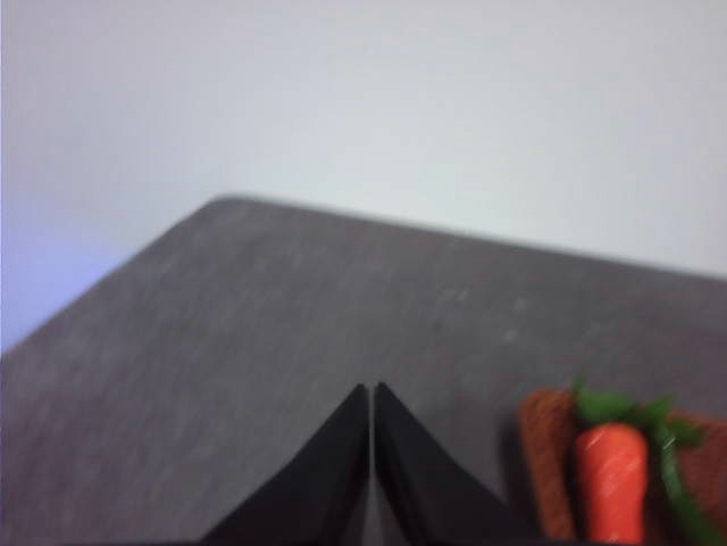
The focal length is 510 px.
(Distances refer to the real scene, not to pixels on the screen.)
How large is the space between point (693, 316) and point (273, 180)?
60.4cm

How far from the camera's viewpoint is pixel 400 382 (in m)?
0.455

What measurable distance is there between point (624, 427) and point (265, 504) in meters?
0.322

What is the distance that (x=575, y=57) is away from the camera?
672 mm

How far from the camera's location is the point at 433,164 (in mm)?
756

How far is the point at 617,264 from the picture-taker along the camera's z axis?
76.9 cm

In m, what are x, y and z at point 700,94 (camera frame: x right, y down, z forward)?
(0.421, -0.232, 0.677)

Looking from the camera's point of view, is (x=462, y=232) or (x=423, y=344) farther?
(x=462, y=232)

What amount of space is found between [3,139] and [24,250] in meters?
0.182

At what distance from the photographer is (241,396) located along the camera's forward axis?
1.359ft

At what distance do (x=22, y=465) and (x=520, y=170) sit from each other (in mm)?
660

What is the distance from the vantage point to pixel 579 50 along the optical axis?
2.192 feet

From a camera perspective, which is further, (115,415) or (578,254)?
(578,254)

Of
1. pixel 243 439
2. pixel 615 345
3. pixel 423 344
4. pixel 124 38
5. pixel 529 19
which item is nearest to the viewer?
pixel 243 439

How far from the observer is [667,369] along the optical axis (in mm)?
533

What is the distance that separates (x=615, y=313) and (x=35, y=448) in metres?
0.590

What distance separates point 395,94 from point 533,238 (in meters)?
0.297

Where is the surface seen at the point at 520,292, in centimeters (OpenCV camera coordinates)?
(17.8, 2.6, 64.2)

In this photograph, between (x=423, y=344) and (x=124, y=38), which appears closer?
(x=423, y=344)

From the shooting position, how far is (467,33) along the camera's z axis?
67.3 centimetres

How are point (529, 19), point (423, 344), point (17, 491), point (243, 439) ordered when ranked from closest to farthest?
point (17, 491) < point (243, 439) < point (423, 344) < point (529, 19)

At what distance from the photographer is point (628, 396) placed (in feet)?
1.587

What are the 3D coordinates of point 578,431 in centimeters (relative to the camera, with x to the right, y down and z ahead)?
(13.7, 10.9, 35.5)
